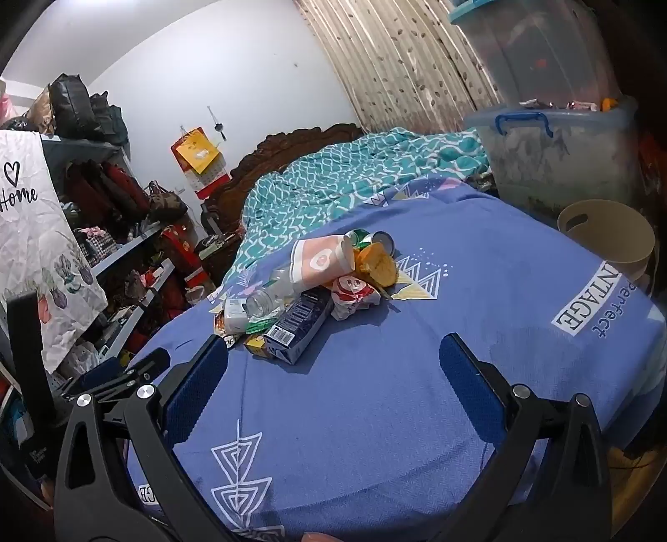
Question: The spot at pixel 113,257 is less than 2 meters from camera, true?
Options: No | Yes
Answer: Yes

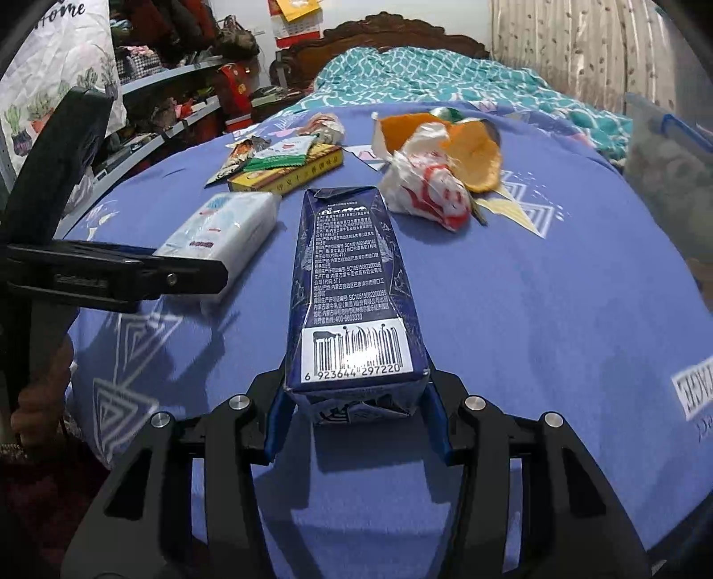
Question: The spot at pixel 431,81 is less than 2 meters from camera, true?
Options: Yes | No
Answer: Yes

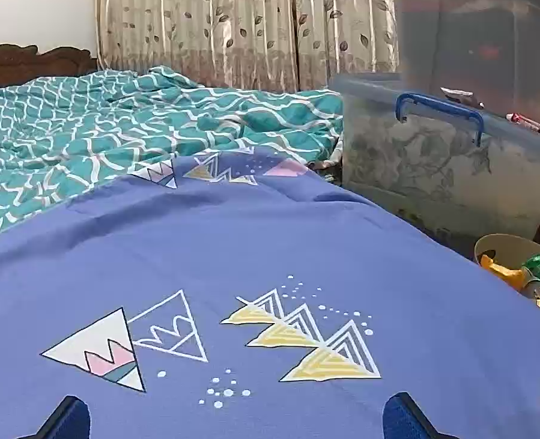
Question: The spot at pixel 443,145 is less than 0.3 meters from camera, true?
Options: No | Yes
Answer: No

